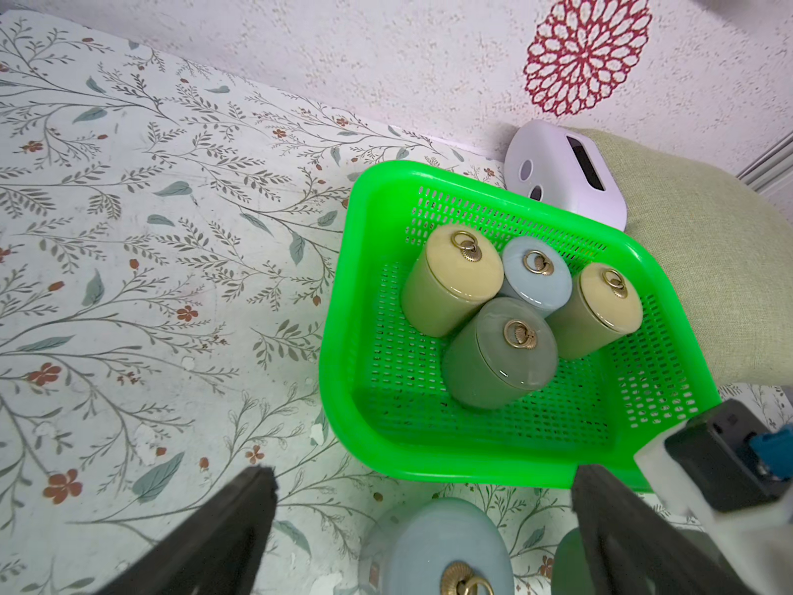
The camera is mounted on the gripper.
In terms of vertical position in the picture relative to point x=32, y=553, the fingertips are further up.
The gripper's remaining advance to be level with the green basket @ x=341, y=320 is 13.3 centimeters.
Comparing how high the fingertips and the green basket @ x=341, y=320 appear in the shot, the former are lower.
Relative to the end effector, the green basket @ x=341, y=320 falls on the left.
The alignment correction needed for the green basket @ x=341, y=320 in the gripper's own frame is 6.2 centimeters left and 2.9 centimeters down.
